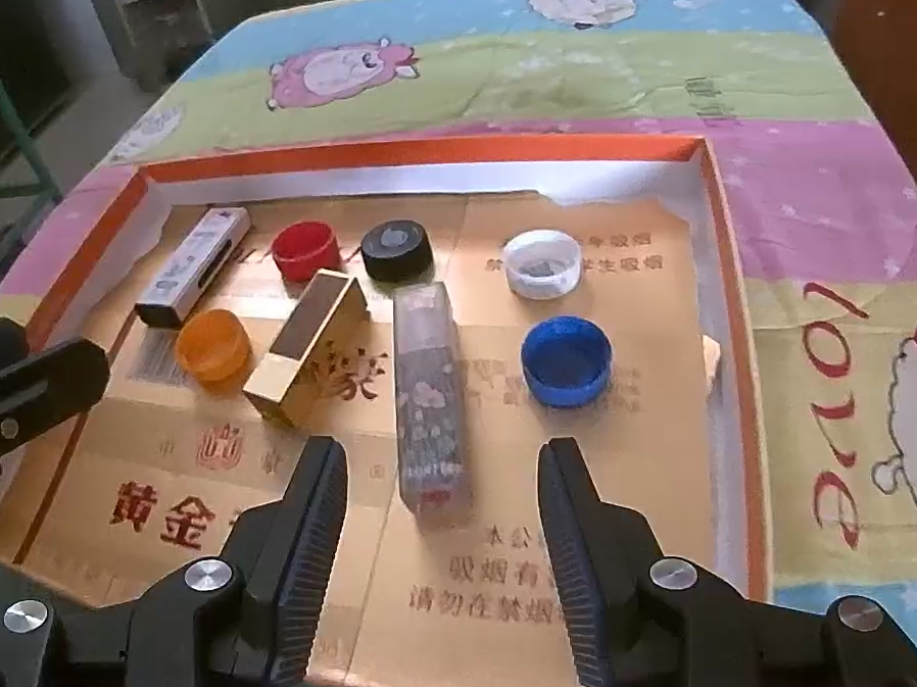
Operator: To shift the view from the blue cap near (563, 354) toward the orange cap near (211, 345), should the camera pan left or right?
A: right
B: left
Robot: B
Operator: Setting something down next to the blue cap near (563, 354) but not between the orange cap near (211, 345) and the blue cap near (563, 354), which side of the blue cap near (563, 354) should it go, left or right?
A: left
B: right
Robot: B
